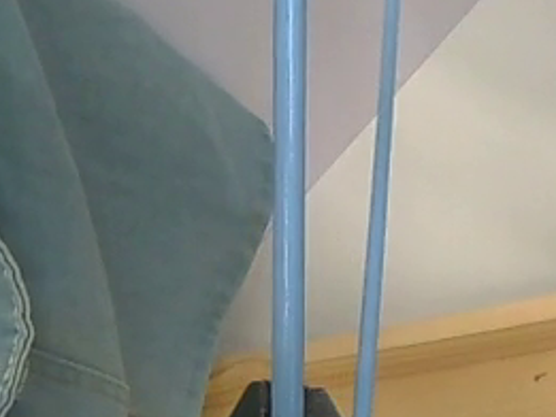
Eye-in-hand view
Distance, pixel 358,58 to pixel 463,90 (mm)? Approximately 92 mm
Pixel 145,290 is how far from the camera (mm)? Approximately 466 mm
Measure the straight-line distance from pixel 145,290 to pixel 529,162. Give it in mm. Approximately 301 mm
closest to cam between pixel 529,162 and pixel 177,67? Pixel 177,67
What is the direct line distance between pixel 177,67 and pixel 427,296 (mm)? Approximately 234 mm
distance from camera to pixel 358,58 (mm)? Approximately 630 mm
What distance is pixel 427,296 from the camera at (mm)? Approximately 577 mm
